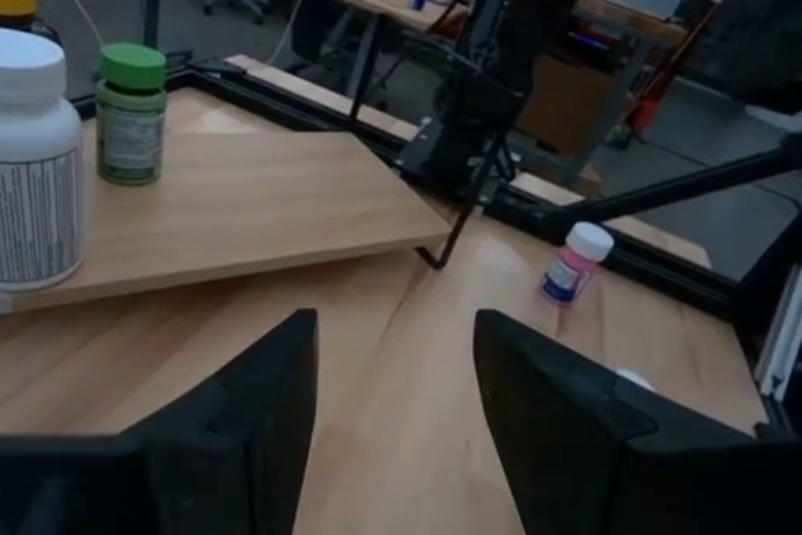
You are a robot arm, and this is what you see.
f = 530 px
[request] Considering only the small pink bottle at (589, 240) and the white cap at (2, 66), is the white cap at (2, 66) in the foreground or the background?
[reply] the foreground
[request] A crop window is centered on the white cap at (2, 66). To re-center it on the small pink bottle at (589, 240), which way should it slide, right or left?
[reply] right
[request] Starting at the small pink bottle at (589, 240) in the picture, which direction, left or right, leads horizontally to the white cap at (2, 66)?
[reply] left
[request] Suppose you tipped the photo onto its side so its top edge faced right. Which of the white cap at (2, 66) or the small pink bottle at (589, 240) would sit nearer the left edge?
[reply] the small pink bottle
[request] If y coordinates were measured upward from the bottom edge of the photo, which of the small pink bottle at (589, 240) or the white bottle at (7, 123) would have the smaller y?
[reply] the small pink bottle
